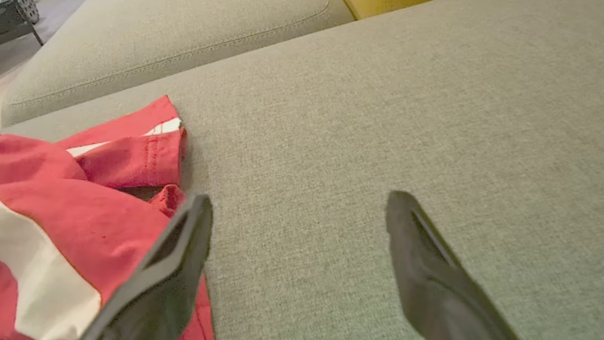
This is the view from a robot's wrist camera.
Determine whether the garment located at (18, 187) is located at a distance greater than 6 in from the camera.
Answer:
Yes
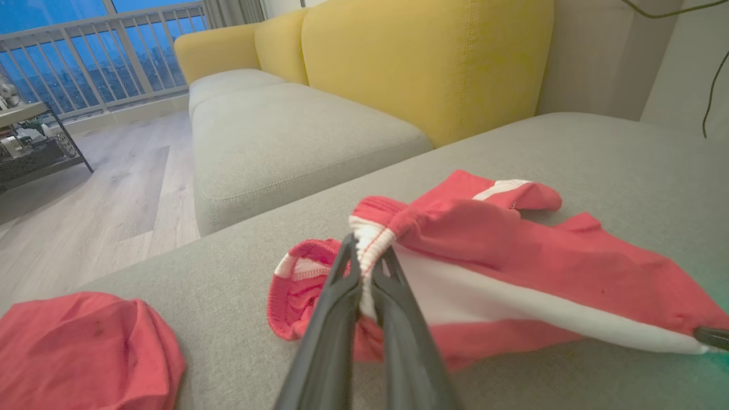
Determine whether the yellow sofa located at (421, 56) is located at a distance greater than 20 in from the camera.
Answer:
Yes
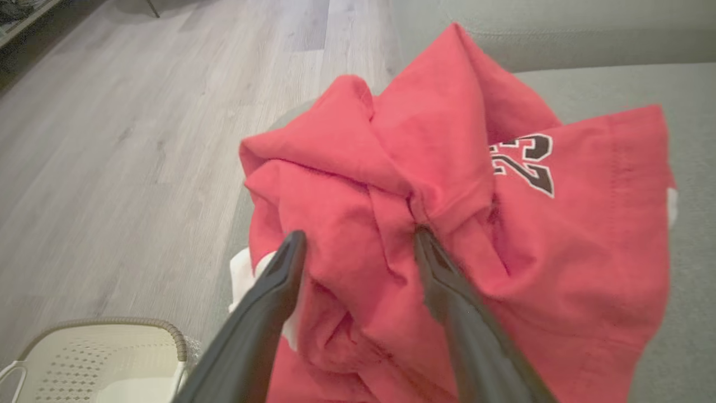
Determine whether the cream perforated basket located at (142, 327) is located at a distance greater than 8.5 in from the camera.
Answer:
Yes
